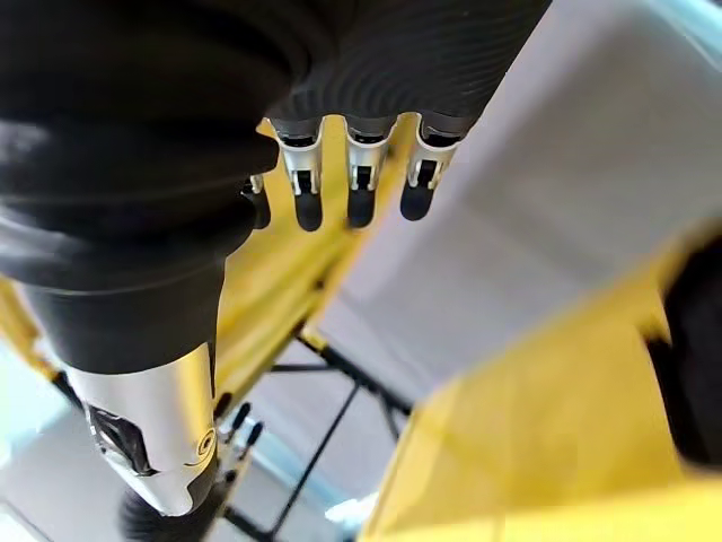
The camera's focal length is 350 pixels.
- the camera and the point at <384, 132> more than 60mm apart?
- yes
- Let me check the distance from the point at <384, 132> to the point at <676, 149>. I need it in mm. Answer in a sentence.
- The Euclidean distance from the point at <384, 132> to the point at <676, 149> measures 691mm.
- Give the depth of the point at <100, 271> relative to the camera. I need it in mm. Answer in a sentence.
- Along the camera's viewing axis, the point at <100, 271> is 53mm out.
